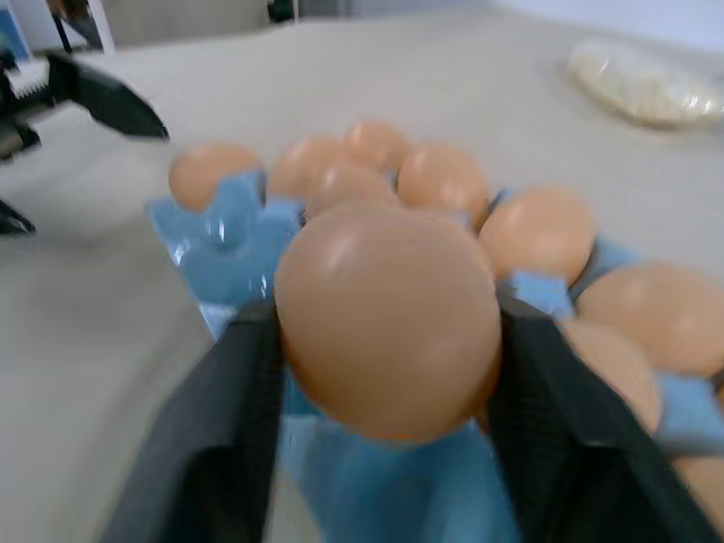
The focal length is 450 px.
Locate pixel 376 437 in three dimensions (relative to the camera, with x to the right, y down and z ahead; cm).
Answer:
(0.4, 2.9, 7.9)

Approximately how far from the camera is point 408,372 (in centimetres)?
7.2

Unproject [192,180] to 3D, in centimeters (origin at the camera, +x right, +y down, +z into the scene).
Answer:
(-7.4, -4.1, 20.2)

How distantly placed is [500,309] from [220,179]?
15.4 centimetres

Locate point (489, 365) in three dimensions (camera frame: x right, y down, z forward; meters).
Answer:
(0.023, 0.016, 0.076)

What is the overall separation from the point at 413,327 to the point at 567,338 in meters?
0.026

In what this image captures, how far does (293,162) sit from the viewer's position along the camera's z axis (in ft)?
0.643

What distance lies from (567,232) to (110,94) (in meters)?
0.234

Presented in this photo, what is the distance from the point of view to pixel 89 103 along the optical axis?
0.791 feet

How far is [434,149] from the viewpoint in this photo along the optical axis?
0.206 m

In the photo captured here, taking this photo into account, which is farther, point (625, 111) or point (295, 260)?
point (625, 111)

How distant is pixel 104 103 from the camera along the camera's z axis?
23.9cm

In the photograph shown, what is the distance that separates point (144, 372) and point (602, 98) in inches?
16.07

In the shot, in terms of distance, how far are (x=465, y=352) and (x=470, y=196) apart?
128mm

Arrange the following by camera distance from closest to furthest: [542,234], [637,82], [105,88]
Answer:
[542,234]
[105,88]
[637,82]

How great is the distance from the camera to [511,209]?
169mm

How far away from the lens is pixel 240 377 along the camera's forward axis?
6.6 cm

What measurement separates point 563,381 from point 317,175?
14.5 cm

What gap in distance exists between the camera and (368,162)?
212mm

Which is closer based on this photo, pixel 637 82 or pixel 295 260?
pixel 295 260

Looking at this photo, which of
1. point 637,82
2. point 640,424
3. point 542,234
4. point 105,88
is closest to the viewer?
point 640,424

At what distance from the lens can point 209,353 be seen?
7.2 cm

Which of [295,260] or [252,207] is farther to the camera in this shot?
[252,207]
